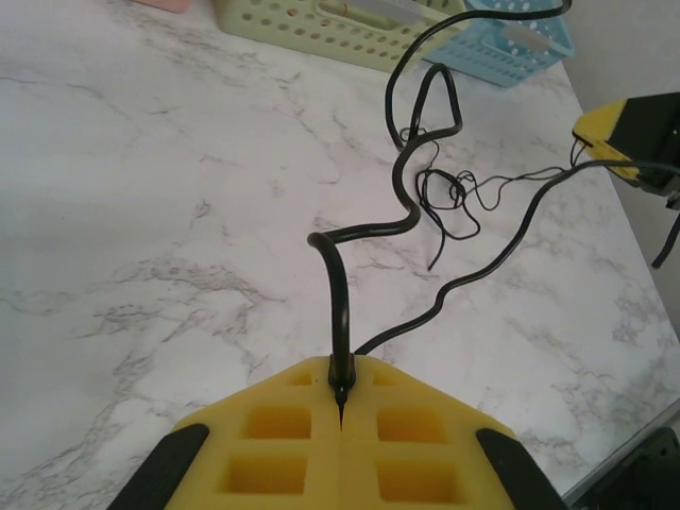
> Find the real distance, not the image one, between point 134,219 and point 69,232. Tell me briefly.
The 3D distance between point 134,219 and point 69,232 comes to 0.033 m.
> Which sits further from the lens, point 321,200 or point 317,396? Tell me briefly.
From the camera's viewpoint, the farther of point 317,396 and point 321,200 is point 321,200.
> camera to point 69,232 longer than camera to point 465,160?
nope
> Quick one: point 134,219 or point 78,375, which is farther out from the camera? Tell me briefly.
Of point 78,375 and point 134,219, the one with the larger depth is point 134,219.
> Say the depth of point 629,454. Tell me briefly.
Point 629,454 appears at a camera distance of 0.424 m.
> Next, the distance between point 317,396 and point 629,454. Tell me briefly.
Between point 317,396 and point 629,454, the distance is 0.499 m.
